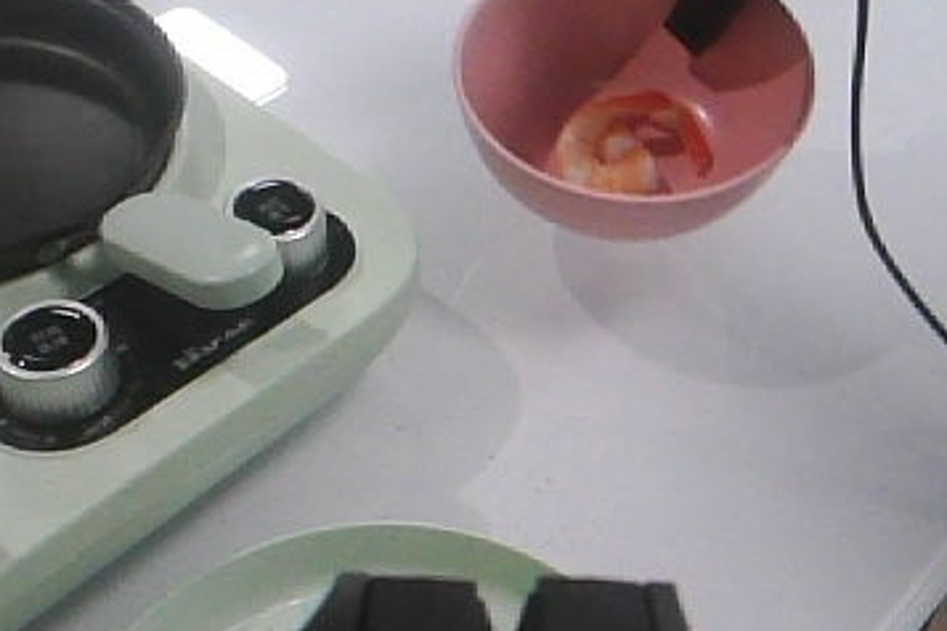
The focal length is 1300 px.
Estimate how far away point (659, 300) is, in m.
0.522
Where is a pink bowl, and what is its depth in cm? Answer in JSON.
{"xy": [550, 35], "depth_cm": 50.6}
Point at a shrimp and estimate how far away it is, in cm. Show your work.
Pixel: (616, 141)
Edge pixels: (553, 152), (704, 136)
Apparent size = sqrt((704 - 553)^2 + (152 - 136)^2) = 152 px
Actual size: about 6.0 cm
Depth = focal length * actual size / apparent size = 1300 * 6.0 / 152 = 51.3 cm
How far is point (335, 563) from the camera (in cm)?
41.4
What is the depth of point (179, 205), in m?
0.397
